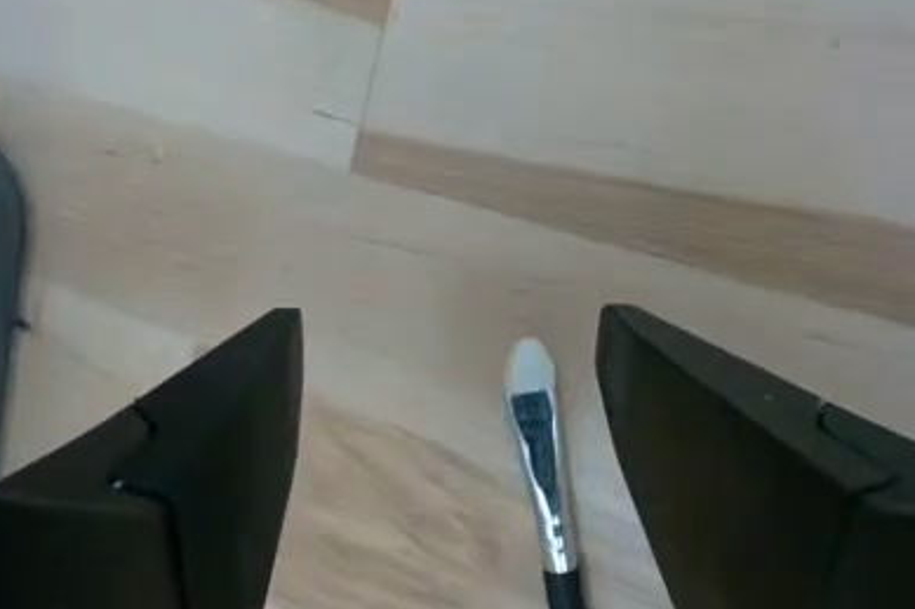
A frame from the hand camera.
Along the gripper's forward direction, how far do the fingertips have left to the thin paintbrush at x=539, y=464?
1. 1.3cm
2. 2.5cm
1. 1.3cm
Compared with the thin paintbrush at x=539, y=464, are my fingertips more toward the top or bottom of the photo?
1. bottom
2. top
2. top
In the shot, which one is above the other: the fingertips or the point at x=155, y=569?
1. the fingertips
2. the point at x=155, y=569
1. the fingertips
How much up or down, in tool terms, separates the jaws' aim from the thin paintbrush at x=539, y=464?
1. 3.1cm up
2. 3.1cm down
2. 3.1cm down
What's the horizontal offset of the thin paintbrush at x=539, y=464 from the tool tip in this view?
1.5cm right
